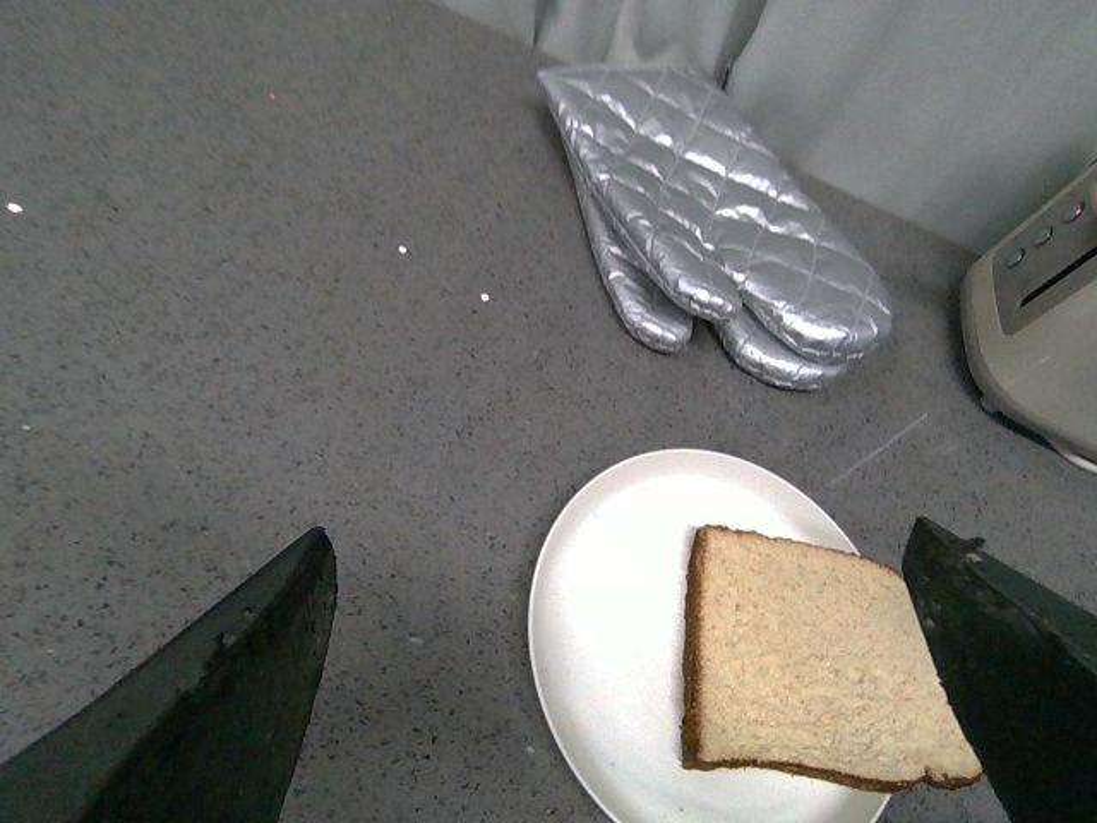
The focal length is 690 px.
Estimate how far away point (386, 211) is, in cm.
41.1
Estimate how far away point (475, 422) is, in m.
0.350
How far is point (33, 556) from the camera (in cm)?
26.1
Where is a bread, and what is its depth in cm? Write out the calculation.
Position in the image: (813, 681)
Edges: (822, 777), (848, 554)
Size in pixels = sqrt((848 - 822)**2 + (777 - 554)**2) = 225 px
Physical size ~ 10.7 cm
Distance = focal length * physical size / size in pixels = 690 * 10.7 / 225 = 32.8 cm
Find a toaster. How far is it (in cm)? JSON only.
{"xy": [1031, 290], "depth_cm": 44.2}
